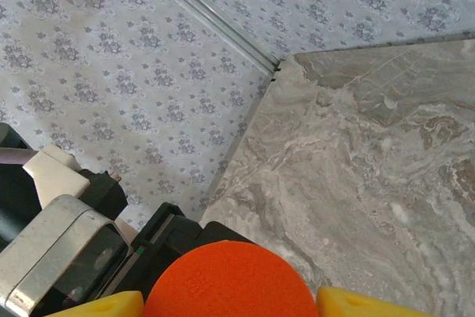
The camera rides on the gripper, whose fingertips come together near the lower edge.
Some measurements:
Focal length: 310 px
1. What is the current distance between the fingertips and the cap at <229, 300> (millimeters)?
The distance from the fingertips to the cap at <229, 300> is 10 millimeters.
